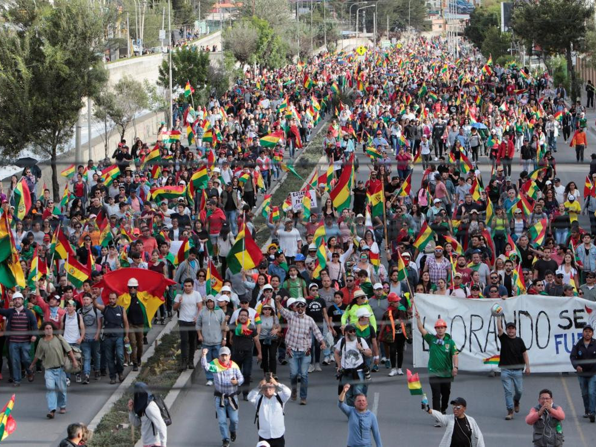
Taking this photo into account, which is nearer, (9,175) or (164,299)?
(164,299)

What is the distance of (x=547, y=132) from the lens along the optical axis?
33.2 m

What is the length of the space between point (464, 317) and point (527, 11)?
45.9 meters

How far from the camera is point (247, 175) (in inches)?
930

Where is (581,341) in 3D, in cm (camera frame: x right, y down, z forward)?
(298, 124, 1301)

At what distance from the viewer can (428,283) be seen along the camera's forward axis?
625 inches

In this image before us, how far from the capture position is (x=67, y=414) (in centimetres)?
1367

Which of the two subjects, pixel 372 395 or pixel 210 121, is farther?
pixel 210 121

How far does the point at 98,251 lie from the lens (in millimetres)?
17277

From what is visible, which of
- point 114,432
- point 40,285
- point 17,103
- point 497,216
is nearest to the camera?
point 114,432

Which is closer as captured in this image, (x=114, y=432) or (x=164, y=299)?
(x=114, y=432)

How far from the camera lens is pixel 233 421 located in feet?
41.0

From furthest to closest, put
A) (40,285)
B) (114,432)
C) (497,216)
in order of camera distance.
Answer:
(497,216), (40,285), (114,432)

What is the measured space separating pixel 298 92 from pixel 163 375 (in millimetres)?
34837

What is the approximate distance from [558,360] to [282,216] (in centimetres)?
766

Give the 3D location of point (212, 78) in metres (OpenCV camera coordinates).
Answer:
(-3.57, -6.06, 51.69)

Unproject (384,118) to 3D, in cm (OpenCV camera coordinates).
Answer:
(244, -297, 3489)

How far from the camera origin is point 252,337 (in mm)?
13755

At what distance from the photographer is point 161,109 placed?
145 ft

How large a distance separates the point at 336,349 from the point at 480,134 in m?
20.4

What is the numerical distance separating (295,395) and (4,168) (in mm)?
17439

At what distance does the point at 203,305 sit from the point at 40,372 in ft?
7.75

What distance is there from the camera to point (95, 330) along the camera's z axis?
14.5m
